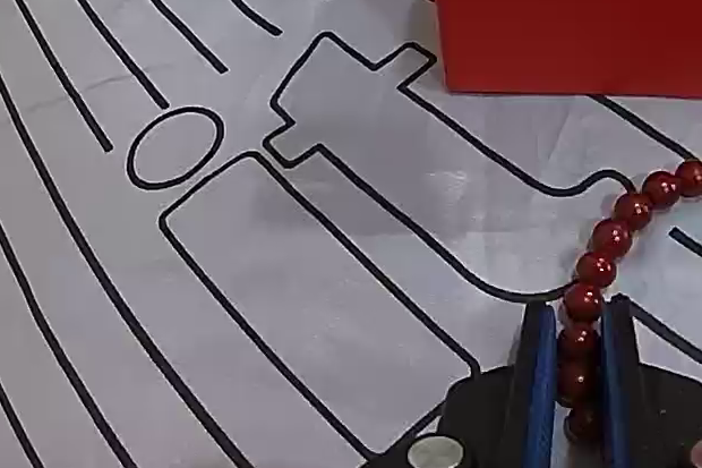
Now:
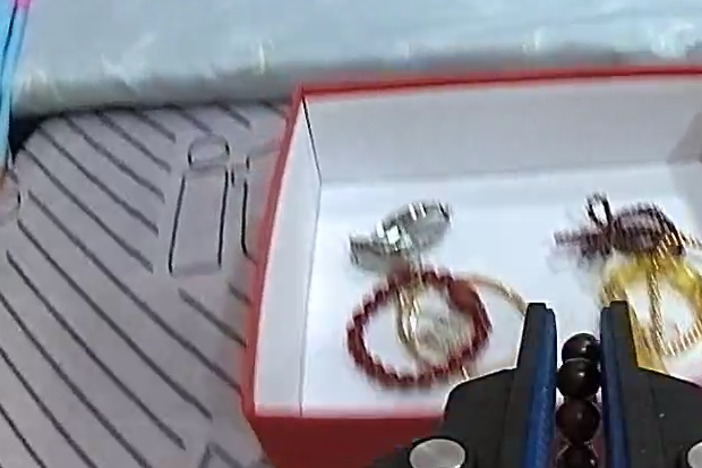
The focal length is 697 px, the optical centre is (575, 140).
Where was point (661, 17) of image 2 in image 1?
out of view
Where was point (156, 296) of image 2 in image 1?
out of view
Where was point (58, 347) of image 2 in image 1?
out of view
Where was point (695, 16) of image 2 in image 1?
out of view
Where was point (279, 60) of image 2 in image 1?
out of view
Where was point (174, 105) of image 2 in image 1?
out of view
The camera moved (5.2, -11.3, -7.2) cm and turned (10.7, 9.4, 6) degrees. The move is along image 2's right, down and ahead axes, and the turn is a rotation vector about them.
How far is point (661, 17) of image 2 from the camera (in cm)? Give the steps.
In image 1: out of view, so can't triangulate
Depth ~ 46.1 cm
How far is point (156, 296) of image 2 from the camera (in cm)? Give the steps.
In image 1: out of view, so can't triangulate
Depth ~ 29.0 cm
